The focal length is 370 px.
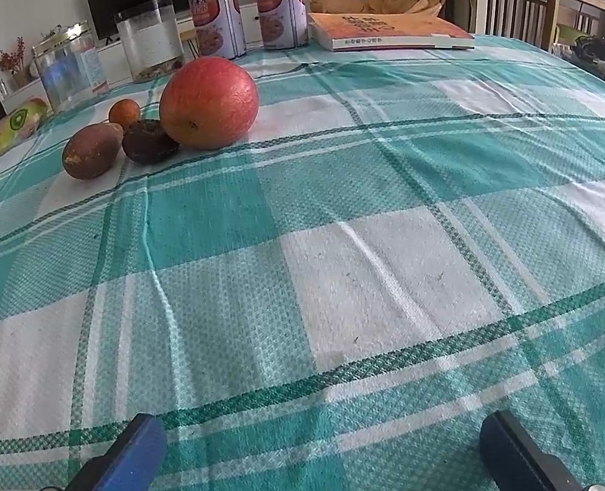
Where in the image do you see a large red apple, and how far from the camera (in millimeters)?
(209, 103), 218 millimeters

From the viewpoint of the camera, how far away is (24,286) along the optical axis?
17.8 centimetres

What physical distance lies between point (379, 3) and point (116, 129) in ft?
7.081

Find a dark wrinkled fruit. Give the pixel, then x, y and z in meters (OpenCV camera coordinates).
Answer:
(148,139), at (-0.111, -0.080, 0.248)

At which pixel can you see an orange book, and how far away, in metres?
(387, 32), 0.422 metres

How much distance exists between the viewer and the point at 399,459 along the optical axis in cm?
9.6

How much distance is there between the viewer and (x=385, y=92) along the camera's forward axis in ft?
0.993

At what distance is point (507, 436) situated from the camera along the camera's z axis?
79mm

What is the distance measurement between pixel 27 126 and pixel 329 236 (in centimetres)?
49.8

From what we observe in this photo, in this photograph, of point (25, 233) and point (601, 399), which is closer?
point (601, 399)

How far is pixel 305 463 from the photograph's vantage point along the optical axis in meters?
0.098

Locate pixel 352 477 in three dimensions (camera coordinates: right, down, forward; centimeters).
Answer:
(1.4, 6.8, 9.4)

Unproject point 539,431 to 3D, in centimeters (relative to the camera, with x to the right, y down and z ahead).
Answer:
(7.9, 5.8, 9.3)

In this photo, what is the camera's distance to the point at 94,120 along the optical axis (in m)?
0.379

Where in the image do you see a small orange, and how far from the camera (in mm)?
(124, 112), 314 mm

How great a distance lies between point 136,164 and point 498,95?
1.049 ft

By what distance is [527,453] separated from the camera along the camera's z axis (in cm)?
7.0

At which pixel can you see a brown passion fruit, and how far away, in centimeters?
(92, 149), 23.8 centimeters

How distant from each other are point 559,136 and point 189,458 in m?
0.323

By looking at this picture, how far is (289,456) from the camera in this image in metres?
0.100

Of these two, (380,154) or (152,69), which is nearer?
(380,154)

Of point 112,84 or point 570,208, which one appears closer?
point 570,208
